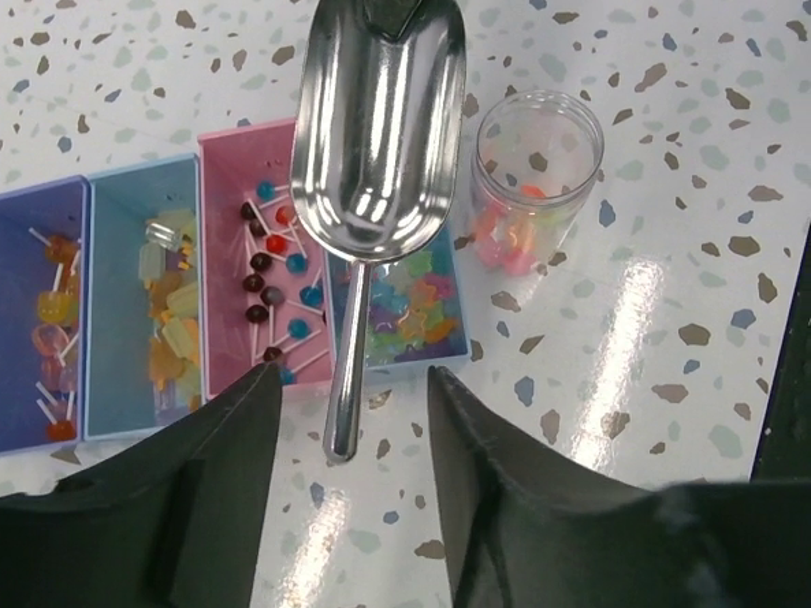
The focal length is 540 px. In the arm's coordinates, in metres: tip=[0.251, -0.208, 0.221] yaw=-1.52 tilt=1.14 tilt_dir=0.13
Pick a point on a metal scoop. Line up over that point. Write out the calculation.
Metal scoop: at (378, 130)
Where the gripper would land: (359, 380)
Offset right in the image ≈ 0.005 m
Offset up in the image ≈ 0.090 m
Image right, in the arm's axes = (cos(yaw), sin(yaw)) = (cos(-1.52), sin(-1.52)) = (0.051, -0.999)
Image up, in the arm's axes = (-sin(yaw), cos(yaw)) = (0.999, 0.051)
Move = offset right * image right + offset up * image up = 0.005 * (0.051, -0.999) + 0.090 * (0.999, 0.051) = (0.090, 0.000) m
Target = tip + move = (0.251, -0.208) + (0.090, 0.000) = (0.341, -0.208) m
Length of the move = sqrt(0.090^2 + 0.000^2) = 0.090 m
Already lined up (within 0.02 m)? 0.090 >= 0.02, so no
